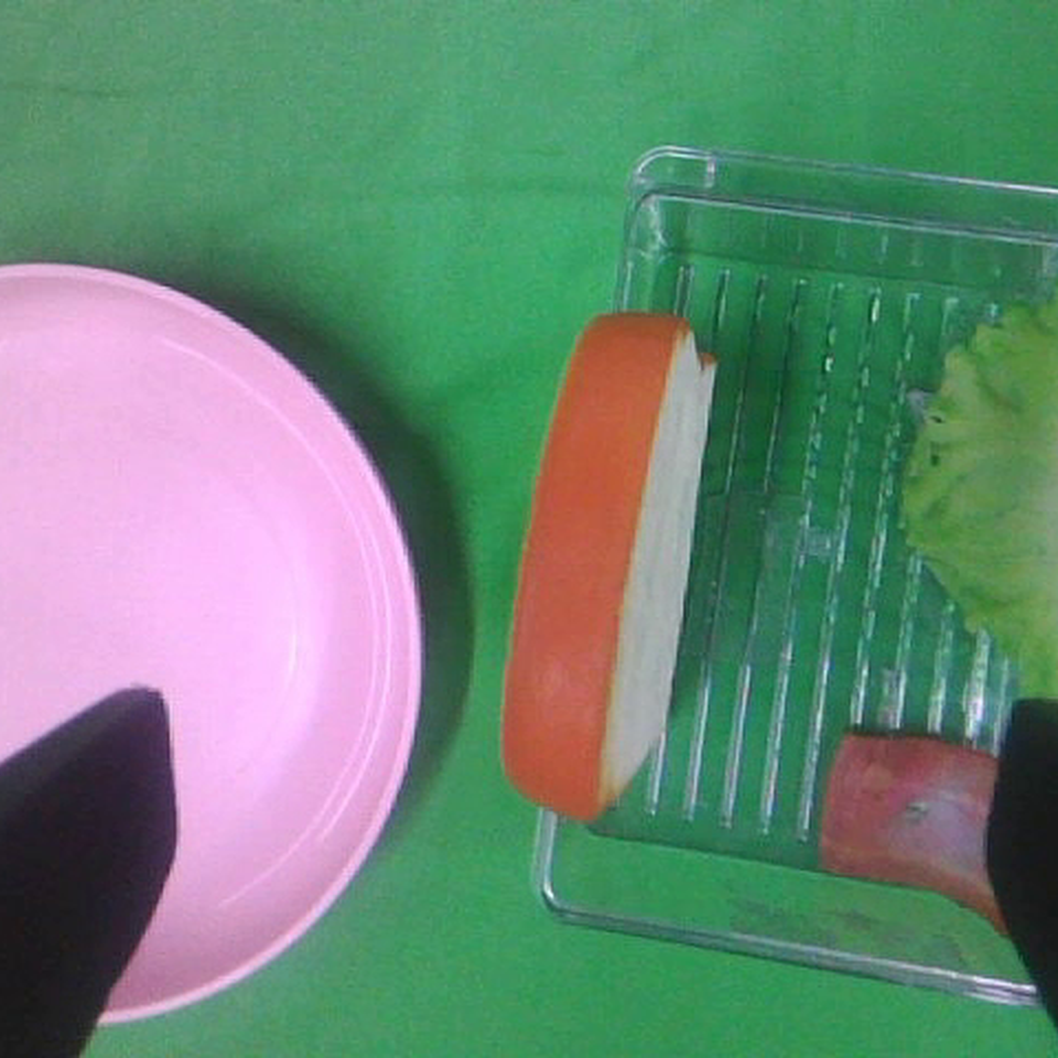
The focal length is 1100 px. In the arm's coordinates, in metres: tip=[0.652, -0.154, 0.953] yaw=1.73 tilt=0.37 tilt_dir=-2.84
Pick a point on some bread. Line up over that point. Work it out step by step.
Bread: pixel (611, 552)
Where the gripper would land: (602, 668)
Offset right in the picture ~ 0.002 m
Offset up in the picture ~ 0.020 m
Picture right, in the arm's axes = (cos(yaw), sin(yaw)) = (cos(1.73), sin(1.73)) = (-0.159, 0.987)
Picture up, in the arm's axes = (-sin(yaw), cos(yaw)) = (-0.987, -0.159)
Move = offset right * picture right + offset up * picture up = 0.002 * (-0.159, 0.987) + 0.020 * (-0.987, -0.159) = (-0.020, -0.001) m
Goal = tip + move = (0.652, -0.154) + (-0.020, -0.001) = (0.632, -0.155) m
Length of the move = sqrt((-0.020)**2 + (-0.001)**2) = 0.02002 m
Lined up to begin with (within 0.02 m)? 0.02002 >= 0.02, so no
